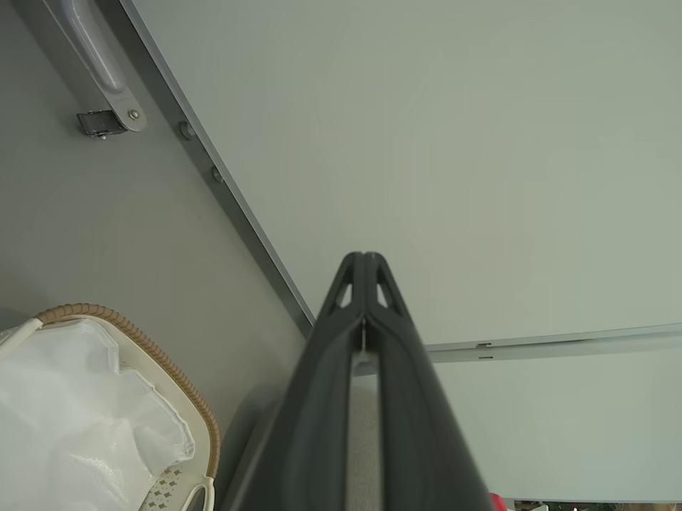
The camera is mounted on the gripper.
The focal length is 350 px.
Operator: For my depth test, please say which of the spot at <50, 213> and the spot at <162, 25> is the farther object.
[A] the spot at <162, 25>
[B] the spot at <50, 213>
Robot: [A]
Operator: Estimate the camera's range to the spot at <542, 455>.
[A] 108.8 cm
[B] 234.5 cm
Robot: [A]
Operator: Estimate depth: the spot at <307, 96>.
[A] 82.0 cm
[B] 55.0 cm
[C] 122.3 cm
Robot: [B]
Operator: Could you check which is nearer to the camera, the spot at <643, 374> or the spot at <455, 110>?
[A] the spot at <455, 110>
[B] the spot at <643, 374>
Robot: [A]
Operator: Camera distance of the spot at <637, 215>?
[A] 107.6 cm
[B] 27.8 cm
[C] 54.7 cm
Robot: [C]
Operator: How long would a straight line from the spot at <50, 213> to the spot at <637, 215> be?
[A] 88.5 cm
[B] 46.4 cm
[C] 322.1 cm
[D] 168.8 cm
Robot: [A]
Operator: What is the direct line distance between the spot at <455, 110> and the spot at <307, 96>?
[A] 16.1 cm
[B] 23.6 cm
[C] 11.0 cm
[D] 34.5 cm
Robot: [B]
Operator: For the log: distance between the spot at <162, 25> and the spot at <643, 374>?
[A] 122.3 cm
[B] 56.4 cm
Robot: [A]
